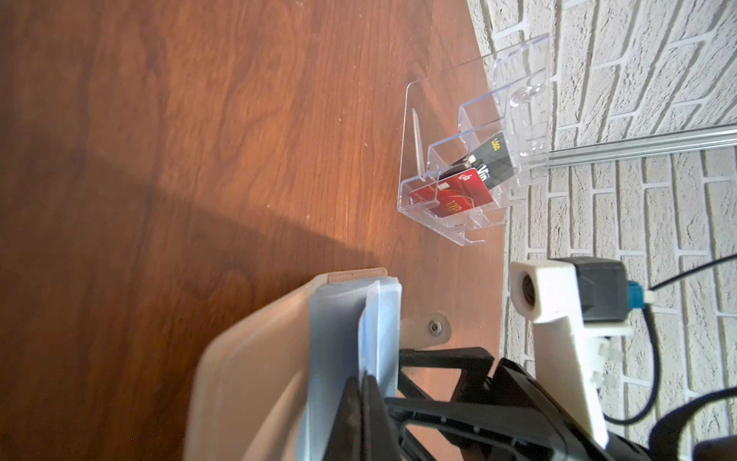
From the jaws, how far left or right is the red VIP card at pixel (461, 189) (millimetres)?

Right: 85 mm

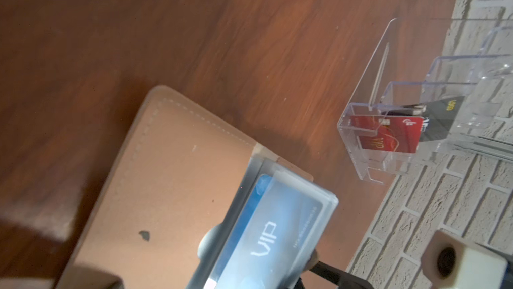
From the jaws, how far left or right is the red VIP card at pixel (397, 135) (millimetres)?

Right: 161 mm

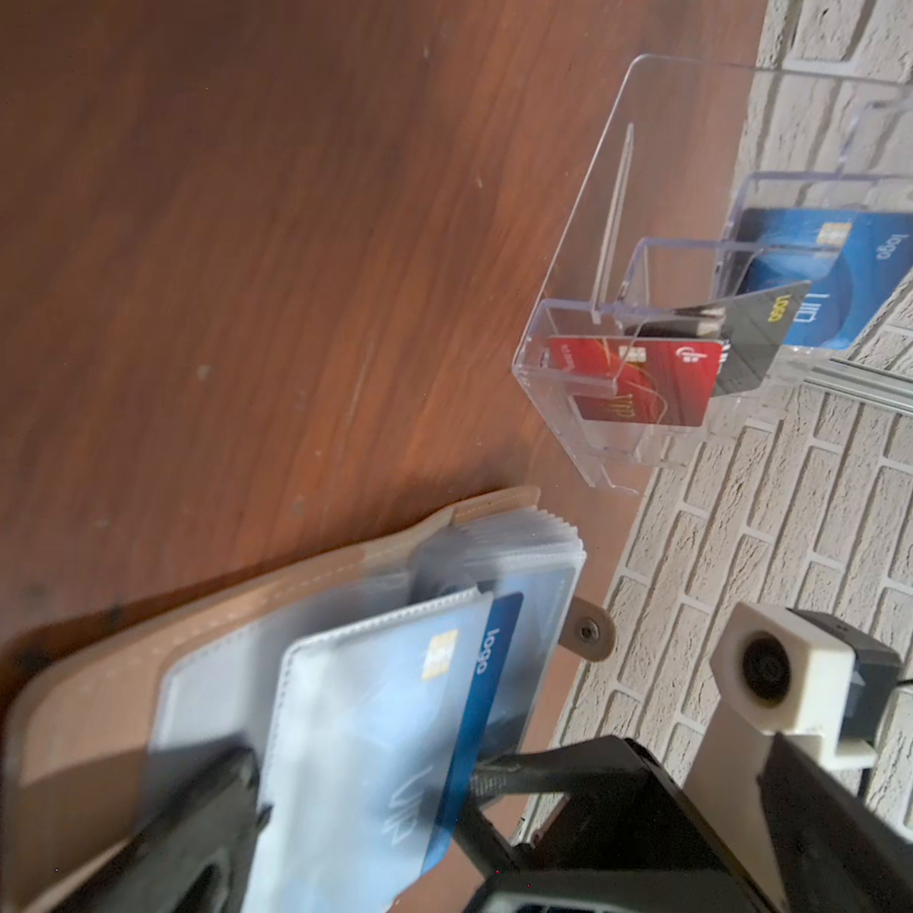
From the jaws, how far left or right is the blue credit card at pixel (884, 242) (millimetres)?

Right: 111 mm

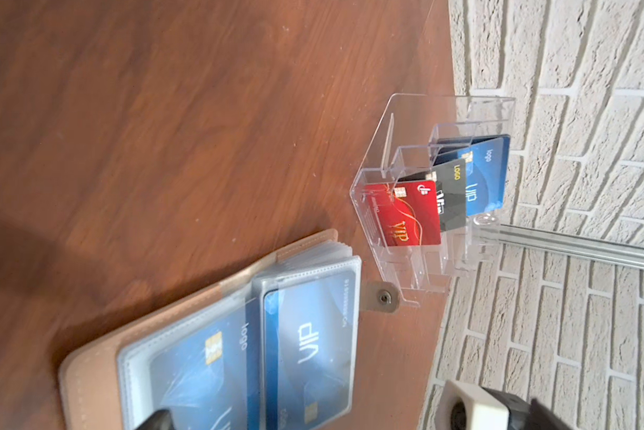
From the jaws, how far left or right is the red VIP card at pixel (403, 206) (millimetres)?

Right: 43 mm

